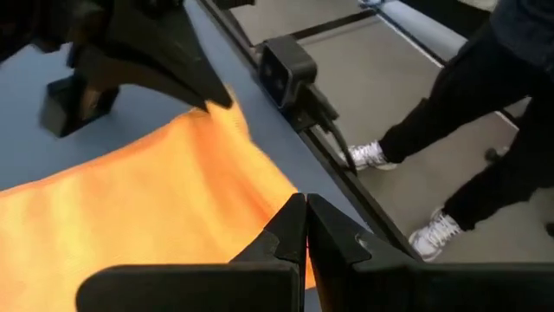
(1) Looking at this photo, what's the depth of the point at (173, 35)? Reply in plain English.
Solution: About 17cm.
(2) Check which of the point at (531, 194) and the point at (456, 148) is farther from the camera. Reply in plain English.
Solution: The point at (456, 148).
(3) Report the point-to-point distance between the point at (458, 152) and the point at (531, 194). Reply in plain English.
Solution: Around 55cm, point to point.
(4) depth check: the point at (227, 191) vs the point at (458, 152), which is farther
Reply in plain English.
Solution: The point at (458, 152) is farther.
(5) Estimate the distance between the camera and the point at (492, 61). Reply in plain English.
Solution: 58cm.
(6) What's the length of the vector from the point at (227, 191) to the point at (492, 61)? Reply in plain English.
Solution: I get 65cm.
